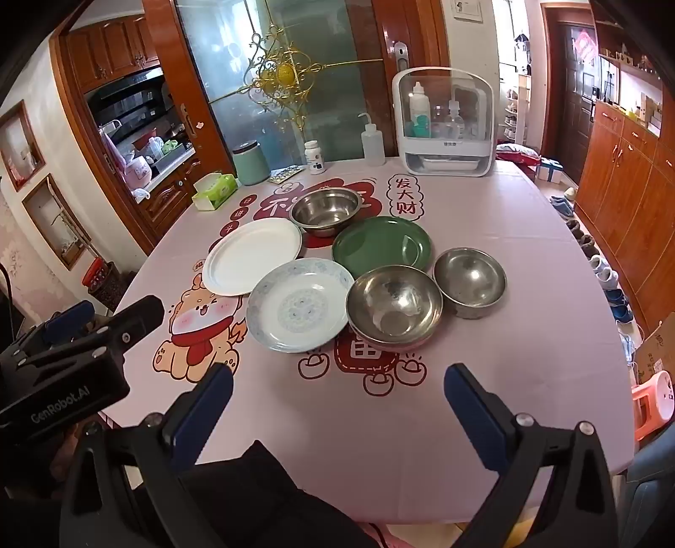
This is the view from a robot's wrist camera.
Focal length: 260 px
- Who's farther from the camera here, the spot at pixel [205, 301] or the spot at pixel [302, 146]?
- The spot at pixel [302, 146].
- So which is further, the spot at pixel [373, 433] or the spot at pixel [289, 115]?
- The spot at pixel [289, 115].
- Say which is more distant from the camera: the spot at pixel [387, 368] or the spot at pixel [180, 202].
- The spot at pixel [180, 202].
- How far back from the lens is the spot at pixel [344, 349]? Round it.
- Approximately 0.36 metres.
- Between the spot at pixel [289, 115] and the spot at pixel [344, 349], what's the distance? Round it.
- Approximately 0.77 metres.
- Length of the straight line joining the spot at pixel [302, 146] and the spot at pixel [373, 433]? Round it.
- Approximately 0.86 metres.
